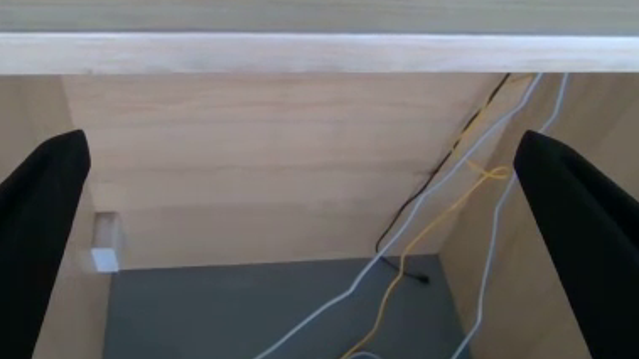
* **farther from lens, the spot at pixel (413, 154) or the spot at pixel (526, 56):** spot at pixel (413, 154)
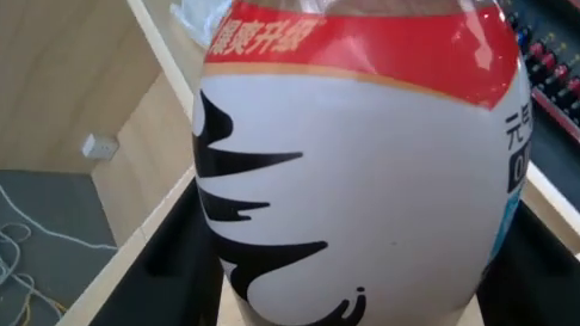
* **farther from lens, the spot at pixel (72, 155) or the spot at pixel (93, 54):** spot at pixel (72, 155)
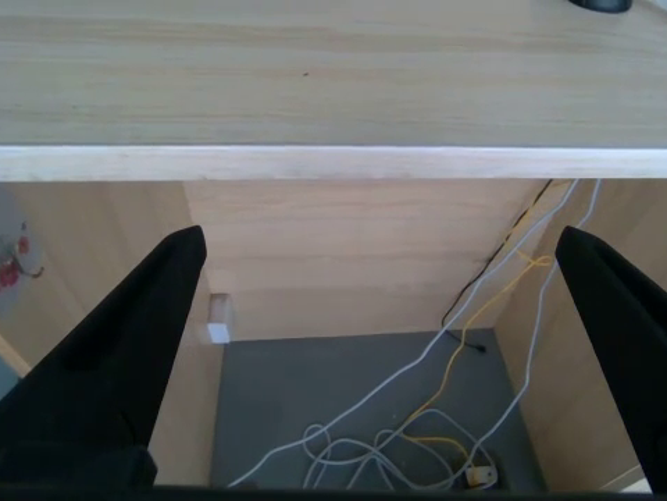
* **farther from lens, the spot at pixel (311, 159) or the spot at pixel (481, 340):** spot at pixel (481, 340)
